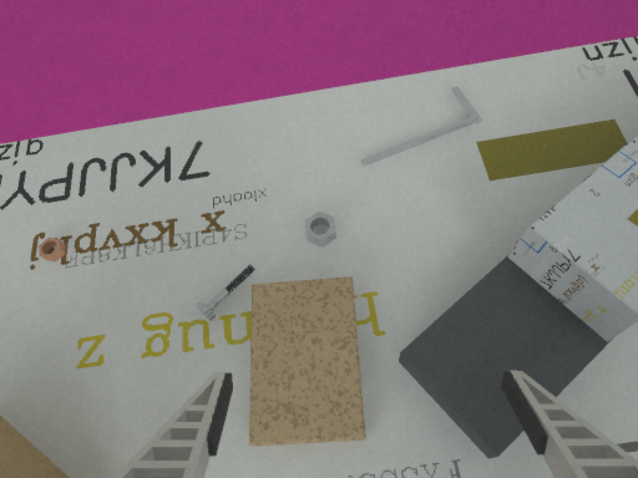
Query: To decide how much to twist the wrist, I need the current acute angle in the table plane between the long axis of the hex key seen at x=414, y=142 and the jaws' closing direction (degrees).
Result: 22
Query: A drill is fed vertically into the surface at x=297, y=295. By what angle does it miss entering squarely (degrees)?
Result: 0
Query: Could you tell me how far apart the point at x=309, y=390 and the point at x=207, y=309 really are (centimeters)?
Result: 5.3
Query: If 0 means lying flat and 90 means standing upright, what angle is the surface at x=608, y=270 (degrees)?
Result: 9
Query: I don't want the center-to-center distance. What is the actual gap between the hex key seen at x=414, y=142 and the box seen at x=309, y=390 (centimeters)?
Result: 5.9
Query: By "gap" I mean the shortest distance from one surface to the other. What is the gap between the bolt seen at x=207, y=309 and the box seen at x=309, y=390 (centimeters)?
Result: 0.4
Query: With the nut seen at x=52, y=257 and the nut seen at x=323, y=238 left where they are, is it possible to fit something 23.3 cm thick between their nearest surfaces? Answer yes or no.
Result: No
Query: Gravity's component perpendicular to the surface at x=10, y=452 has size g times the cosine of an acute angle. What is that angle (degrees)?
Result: 90
